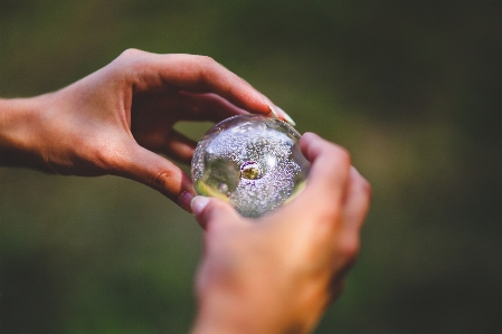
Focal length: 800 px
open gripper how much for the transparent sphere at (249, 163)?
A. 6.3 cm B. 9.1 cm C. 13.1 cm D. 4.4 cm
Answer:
A
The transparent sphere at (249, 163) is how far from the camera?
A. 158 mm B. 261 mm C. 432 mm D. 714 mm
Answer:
C
